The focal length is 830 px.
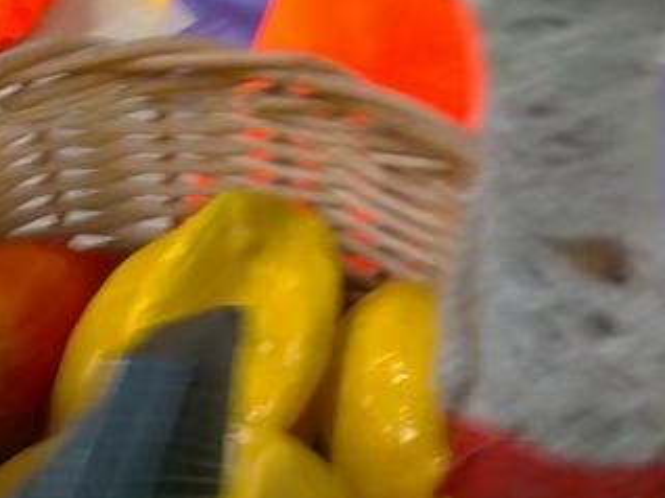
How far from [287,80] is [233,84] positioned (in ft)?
0.05

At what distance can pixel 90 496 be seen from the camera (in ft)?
0.21

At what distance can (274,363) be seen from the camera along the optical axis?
197 mm

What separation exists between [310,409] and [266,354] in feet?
0.06

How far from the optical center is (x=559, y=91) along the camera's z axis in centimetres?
6.1

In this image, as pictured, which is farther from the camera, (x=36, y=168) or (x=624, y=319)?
(x=36, y=168)

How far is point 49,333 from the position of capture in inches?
8.39

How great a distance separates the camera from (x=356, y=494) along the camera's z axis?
19.5cm

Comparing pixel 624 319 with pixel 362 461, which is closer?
pixel 624 319

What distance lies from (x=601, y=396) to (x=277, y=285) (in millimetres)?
151

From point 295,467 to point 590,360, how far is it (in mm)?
93

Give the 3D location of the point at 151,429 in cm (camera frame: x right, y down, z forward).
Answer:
(-1.5, 1.5, 7.0)

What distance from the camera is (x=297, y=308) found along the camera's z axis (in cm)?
20.7

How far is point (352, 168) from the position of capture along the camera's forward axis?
22.5 cm

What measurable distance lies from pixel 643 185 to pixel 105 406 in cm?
4.9

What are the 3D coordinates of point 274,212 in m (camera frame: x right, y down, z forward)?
(-0.015, -0.010, 0.226)

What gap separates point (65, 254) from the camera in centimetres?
23.3

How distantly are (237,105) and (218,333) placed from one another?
0.462 feet

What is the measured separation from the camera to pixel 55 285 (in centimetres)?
22.1

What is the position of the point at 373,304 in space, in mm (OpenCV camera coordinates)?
(11, 15, 217)

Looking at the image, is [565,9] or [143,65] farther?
[143,65]
